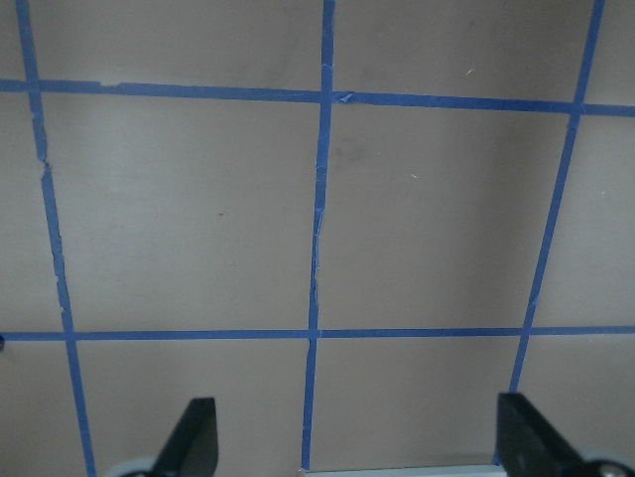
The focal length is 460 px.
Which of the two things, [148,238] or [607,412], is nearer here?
[148,238]

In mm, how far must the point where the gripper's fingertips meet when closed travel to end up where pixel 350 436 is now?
407

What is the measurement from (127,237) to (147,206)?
0.118 ft

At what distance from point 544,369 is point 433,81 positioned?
347mm

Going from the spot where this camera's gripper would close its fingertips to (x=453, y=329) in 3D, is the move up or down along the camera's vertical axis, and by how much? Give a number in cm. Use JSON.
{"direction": "down", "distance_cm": 3.8}

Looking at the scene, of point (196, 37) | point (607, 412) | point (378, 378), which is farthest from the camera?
point (607, 412)

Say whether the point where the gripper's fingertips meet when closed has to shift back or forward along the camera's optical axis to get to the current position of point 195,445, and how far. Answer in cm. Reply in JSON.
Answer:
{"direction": "back", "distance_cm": 3.9}

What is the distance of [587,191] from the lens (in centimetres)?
45.4

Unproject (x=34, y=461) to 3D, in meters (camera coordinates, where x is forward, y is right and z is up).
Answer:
(0.502, -0.312, -0.243)

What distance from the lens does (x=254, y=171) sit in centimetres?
41.6

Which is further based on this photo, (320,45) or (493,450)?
(493,450)

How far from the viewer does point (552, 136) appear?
432 millimetres

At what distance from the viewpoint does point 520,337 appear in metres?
0.505

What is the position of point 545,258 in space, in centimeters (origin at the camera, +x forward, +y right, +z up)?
(47.5, 23.4, -1.9)

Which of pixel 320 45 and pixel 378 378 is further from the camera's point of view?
pixel 378 378

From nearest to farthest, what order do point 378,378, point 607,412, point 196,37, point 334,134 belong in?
1. point 196,37
2. point 334,134
3. point 378,378
4. point 607,412

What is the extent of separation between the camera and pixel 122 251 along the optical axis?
430mm

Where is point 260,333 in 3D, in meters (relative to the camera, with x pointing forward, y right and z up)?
(0.473, -0.060, -0.096)

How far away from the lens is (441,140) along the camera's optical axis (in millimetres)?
423

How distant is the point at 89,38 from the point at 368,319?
35.7 centimetres

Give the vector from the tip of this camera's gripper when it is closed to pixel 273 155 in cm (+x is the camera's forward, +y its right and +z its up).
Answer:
(25.3, -5.3, 13.3)

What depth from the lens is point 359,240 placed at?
44.9 centimetres

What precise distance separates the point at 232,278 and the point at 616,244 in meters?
0.396

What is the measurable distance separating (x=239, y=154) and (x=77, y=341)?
248mm

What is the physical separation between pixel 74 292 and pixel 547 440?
0.434 metres

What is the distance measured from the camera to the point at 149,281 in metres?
0.442

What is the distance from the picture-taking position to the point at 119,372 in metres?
0.473
